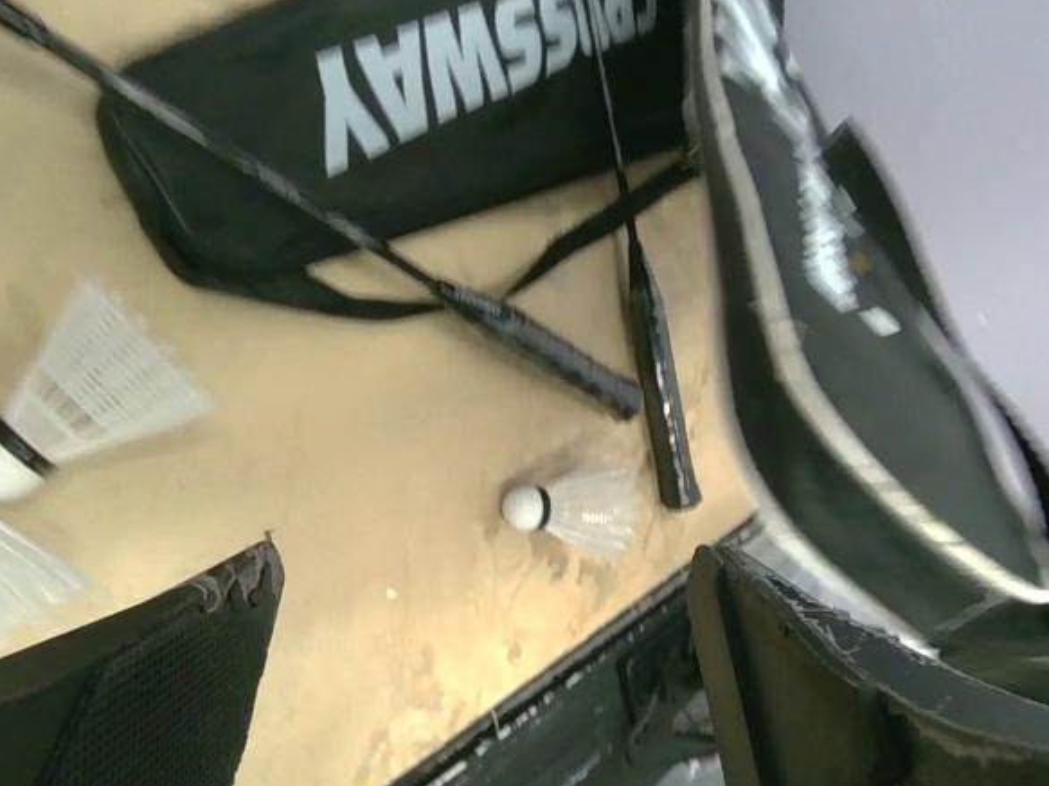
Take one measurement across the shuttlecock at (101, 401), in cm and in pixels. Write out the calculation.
True size ≈ 7.4 cm
Opposite edges: (32, 492), (151, 338)
Size in the image = √((151 - 32)² + (492 - 338)²) = 195 px
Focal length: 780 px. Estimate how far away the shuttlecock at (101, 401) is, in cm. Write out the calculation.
Distance = focal length × true size / size in the image = 780 × 7.4 / 195 = 29.6 cm
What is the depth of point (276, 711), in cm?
35.6
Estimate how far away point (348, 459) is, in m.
0.385
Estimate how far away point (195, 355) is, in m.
0.327
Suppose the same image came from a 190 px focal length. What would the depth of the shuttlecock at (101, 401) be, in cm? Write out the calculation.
Distance = focal length × true size / size in the image = 190 × 7.4 / 195 = 7.2 cm
